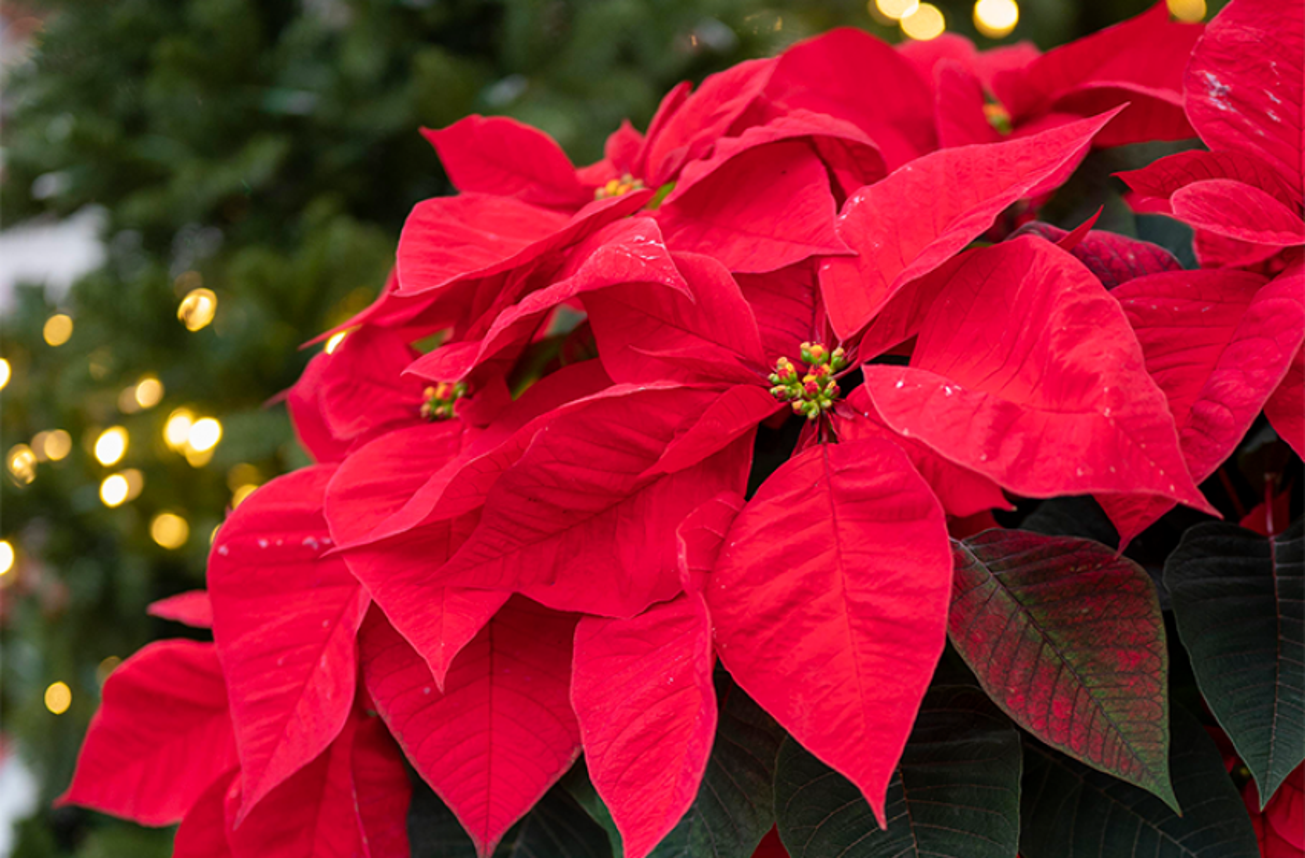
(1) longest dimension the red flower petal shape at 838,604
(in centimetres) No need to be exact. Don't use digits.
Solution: Eleven centimetres.
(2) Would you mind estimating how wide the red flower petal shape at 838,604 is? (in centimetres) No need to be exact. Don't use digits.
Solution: Seven centimetres.
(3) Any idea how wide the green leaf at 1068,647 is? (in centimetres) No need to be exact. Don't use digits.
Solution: Six centimetres.
